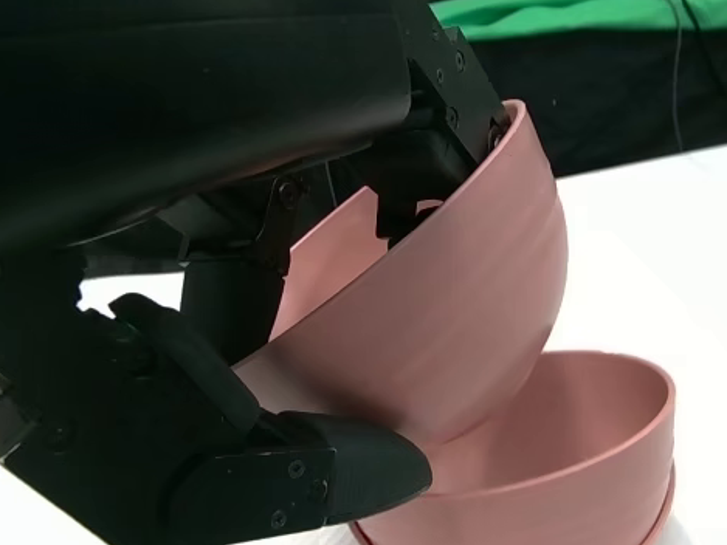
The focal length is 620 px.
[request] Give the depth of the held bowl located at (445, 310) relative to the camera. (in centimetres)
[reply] 11.9
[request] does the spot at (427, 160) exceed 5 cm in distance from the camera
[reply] Yes.
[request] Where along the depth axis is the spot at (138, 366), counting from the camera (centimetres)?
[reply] 8.6
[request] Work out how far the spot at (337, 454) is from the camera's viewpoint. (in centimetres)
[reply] 10.8
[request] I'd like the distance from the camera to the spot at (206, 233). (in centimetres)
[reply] 14.1
